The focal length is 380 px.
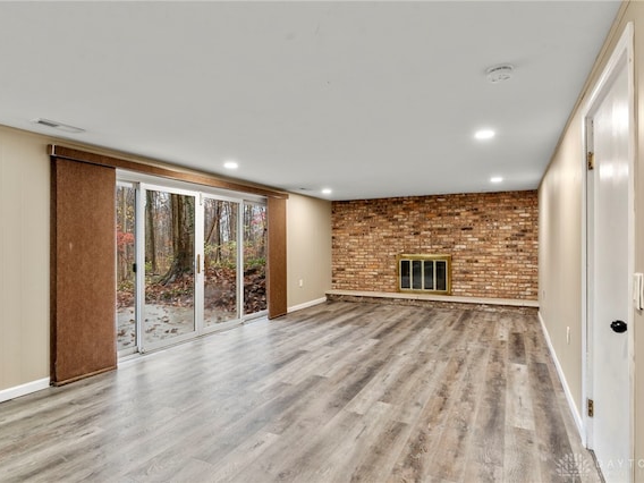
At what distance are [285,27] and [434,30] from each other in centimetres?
66

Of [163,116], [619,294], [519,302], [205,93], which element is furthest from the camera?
[519,302]

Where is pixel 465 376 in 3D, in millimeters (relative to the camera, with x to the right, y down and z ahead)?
(1306, 1234, 3457)

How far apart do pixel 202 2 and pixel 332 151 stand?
2493mm

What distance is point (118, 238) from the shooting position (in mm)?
4026

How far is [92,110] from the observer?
8.75 ft

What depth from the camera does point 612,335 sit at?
186cm

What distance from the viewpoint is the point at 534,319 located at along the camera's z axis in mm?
5962

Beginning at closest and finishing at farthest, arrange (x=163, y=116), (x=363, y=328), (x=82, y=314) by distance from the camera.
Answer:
1. (x=163, y=116)
2. (x=82, y=314)
3. (x=363, y=328)

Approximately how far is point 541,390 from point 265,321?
394cm

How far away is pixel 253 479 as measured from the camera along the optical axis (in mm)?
1971

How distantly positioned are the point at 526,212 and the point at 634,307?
6.06m

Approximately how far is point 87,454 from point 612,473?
9.14 feet

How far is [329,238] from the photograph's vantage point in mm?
8392

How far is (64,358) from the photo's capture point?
3.33 m

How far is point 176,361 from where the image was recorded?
13.1 feet

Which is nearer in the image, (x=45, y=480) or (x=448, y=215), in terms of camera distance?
(x=45, y=480)

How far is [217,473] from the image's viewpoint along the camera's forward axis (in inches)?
79.7

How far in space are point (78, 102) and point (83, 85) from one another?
34 cm

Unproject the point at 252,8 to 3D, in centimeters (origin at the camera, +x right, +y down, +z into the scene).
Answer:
(-28, -92, 150)

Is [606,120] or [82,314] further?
[82,314]

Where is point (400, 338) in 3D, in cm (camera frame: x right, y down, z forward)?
(101, 125, 488)

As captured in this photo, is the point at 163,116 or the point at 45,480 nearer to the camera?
the point at 45,480
